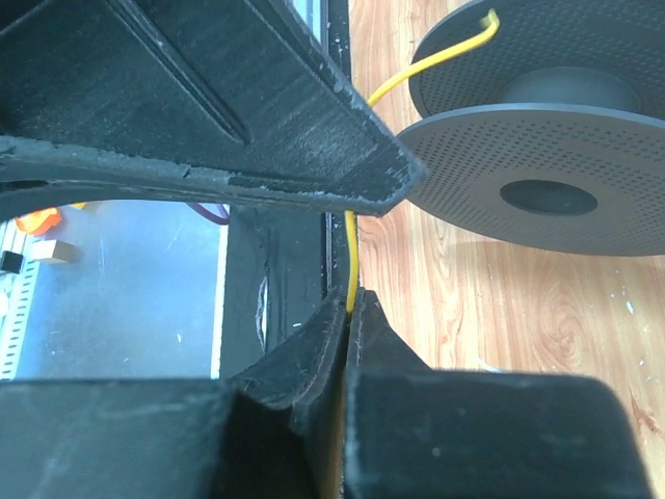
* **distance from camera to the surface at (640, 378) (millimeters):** 285
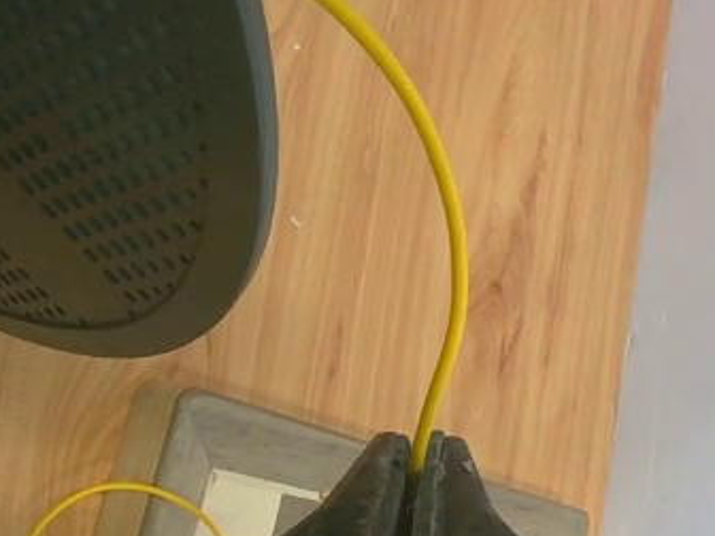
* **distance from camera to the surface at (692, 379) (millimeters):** 531
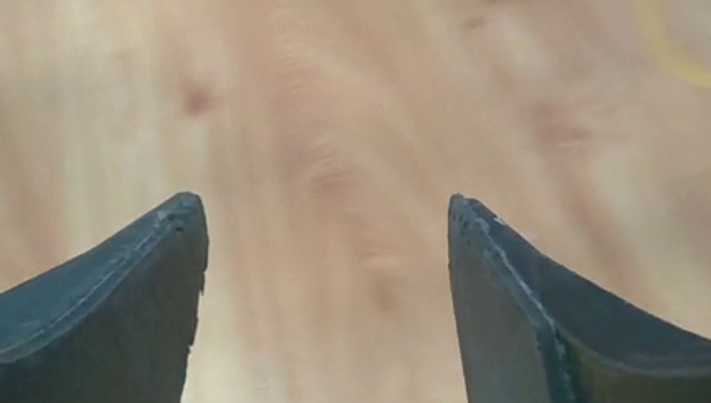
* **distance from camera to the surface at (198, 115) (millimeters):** 331
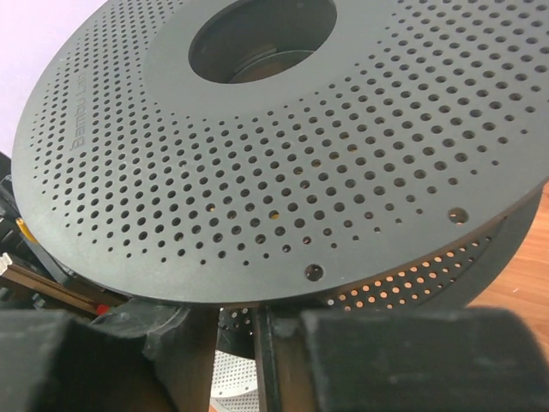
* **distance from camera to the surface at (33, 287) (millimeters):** 139
